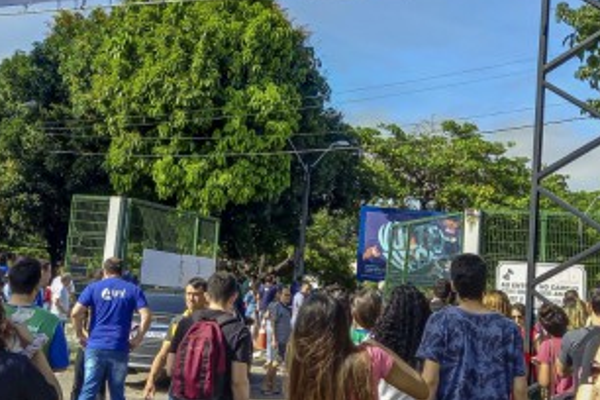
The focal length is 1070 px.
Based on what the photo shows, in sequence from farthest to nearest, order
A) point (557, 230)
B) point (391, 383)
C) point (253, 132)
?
point (253, 132)
point (557, 230)
point (391, 383)

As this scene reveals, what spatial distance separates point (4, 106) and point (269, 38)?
30.1ft

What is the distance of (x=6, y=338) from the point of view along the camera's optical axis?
12.8 ft

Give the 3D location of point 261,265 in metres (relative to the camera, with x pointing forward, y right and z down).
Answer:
(41.89, -1.50, 2.54)

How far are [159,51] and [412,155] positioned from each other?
15582mm

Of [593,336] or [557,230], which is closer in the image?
[593,336]

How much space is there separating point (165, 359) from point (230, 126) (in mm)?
24346

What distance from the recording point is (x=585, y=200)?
43391 millimetres

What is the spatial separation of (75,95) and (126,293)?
2528 centimetres

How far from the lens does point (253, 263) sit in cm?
3953

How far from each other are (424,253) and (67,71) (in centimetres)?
2053

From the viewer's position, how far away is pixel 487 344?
550cm

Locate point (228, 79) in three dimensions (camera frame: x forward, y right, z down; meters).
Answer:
(32.66, -2.20, -3.70)

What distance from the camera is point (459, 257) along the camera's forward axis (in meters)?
5.67

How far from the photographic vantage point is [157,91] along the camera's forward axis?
3222 cm

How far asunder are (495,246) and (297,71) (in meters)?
19.7

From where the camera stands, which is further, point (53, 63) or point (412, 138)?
point (412, 138)

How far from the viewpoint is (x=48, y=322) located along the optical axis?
22.1 feet

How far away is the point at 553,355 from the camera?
30.2 ft

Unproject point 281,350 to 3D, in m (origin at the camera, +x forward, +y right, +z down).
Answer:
(17.63, -0.31, 2.44)

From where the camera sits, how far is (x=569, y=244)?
14.1 m

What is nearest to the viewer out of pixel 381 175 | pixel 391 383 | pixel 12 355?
pixel 12 355

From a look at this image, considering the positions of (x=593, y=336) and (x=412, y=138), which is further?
(x=412, y=138)
